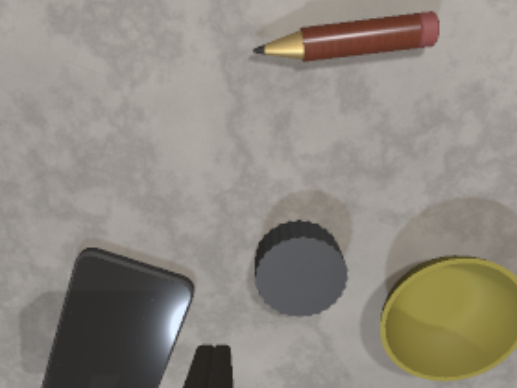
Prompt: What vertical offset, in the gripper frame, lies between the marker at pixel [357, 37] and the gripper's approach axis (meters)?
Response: Up: 0.073 meters

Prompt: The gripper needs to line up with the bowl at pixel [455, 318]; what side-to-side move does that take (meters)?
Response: Right: 0.139 meters

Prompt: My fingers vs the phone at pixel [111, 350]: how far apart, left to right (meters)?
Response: Left: 0.081 meters

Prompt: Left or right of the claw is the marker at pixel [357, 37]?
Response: Right

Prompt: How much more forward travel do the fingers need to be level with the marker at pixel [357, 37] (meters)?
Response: 0.133 meters

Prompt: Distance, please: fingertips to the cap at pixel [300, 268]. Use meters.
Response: 0.144 meters

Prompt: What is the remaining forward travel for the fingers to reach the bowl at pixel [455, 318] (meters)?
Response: 0.149 meters

